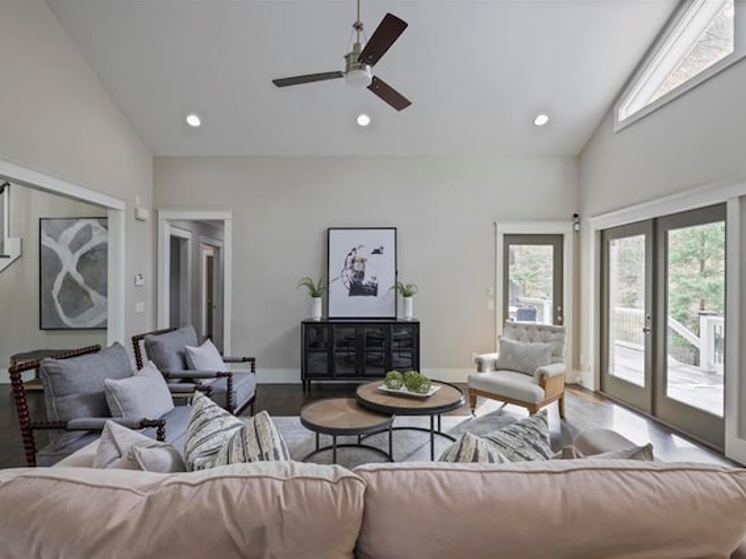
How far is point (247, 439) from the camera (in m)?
1.223
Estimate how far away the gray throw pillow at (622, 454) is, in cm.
115.6
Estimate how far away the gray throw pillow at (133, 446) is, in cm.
121.9
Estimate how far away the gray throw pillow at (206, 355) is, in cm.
353.7
